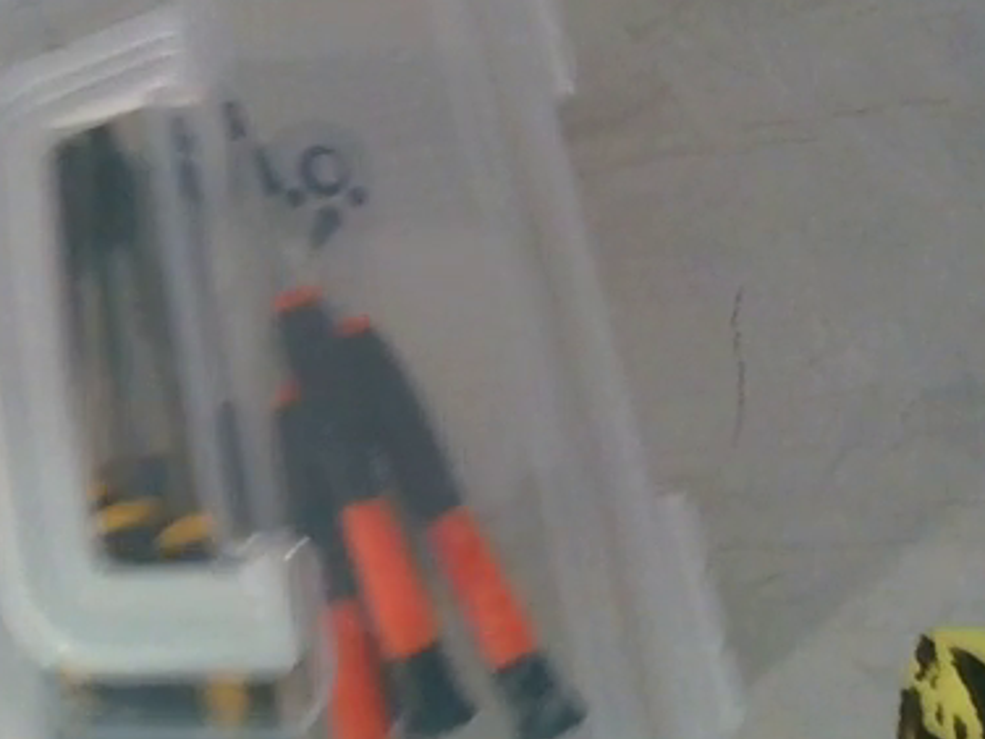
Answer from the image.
<question>Is the closest approach of the TCP's axis to the tool box @ (213, 242) within 0.04 m?</question>
<answer>no</answer>
<question>0.49 m forward along the gripper axis — would that still leave it short of the tool box @ (213, 242)?</question>
<answer>no</answer>
